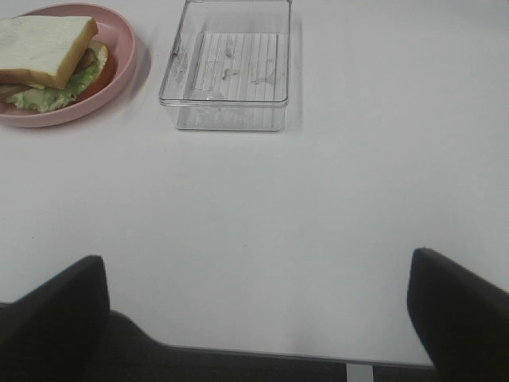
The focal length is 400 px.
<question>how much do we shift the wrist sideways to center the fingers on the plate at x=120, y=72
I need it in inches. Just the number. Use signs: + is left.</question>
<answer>6</answer>
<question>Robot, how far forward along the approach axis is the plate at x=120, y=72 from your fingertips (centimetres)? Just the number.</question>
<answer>40</answer>
